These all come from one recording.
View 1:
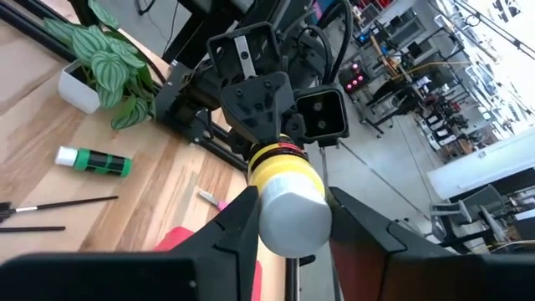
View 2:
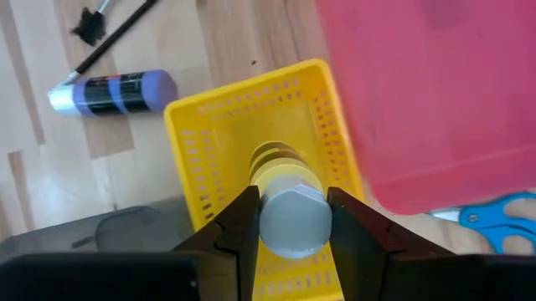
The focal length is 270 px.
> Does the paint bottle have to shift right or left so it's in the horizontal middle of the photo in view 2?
Right
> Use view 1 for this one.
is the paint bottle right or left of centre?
Left
